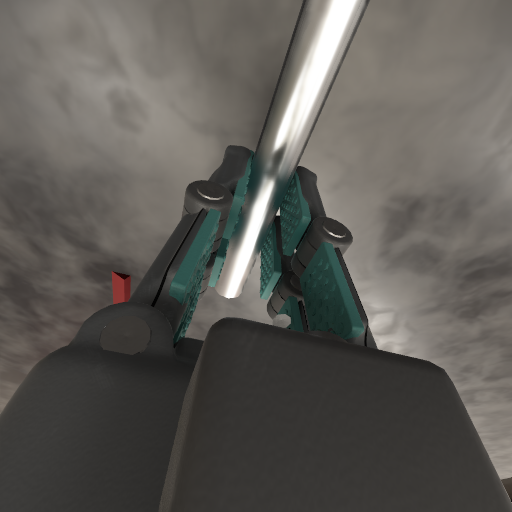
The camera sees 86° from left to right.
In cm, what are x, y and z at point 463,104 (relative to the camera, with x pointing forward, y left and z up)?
(15.6, -11.8, 8.6)

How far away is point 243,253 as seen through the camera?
0.15 m

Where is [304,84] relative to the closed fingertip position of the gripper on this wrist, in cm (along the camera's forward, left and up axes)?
(-4.0, -1.7, 4.2)

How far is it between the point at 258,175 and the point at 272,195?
1.1 centimetres

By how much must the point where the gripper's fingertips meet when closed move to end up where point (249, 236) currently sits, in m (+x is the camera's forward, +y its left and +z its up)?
(0.005, 0.003, -0.008)

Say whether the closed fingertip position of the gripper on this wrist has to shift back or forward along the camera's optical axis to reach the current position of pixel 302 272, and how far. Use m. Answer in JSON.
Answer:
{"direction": "back", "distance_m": 0.031}

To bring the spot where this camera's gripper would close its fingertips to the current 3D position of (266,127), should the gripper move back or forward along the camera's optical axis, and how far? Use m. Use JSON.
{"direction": "back", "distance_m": 0.025}

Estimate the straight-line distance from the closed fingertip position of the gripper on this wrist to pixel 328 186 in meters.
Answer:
0.08

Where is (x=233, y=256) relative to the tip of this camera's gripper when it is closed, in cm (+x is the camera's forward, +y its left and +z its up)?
(1.6, 1.3, -1.8)

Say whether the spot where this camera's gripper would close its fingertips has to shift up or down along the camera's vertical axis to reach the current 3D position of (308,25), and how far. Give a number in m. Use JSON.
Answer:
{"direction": "up", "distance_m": 0.055}

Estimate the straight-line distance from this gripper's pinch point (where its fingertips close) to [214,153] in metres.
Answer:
0.07

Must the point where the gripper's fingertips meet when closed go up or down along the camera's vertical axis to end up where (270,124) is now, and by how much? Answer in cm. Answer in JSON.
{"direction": "up", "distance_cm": 3.4}

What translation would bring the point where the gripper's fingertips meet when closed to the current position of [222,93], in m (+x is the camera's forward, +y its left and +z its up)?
(0.024, 0.020, 0.076)

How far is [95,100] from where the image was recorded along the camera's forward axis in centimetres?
16.4

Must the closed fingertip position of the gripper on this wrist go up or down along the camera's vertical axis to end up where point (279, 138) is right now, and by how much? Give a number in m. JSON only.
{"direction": "up", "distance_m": 0.028}

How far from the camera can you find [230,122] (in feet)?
0.55

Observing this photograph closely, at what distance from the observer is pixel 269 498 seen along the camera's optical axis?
2.0cm

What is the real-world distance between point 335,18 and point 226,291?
135mm

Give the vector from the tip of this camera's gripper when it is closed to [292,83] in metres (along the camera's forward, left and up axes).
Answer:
(-0.039, -0.013, 0.043)

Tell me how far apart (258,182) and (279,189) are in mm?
10
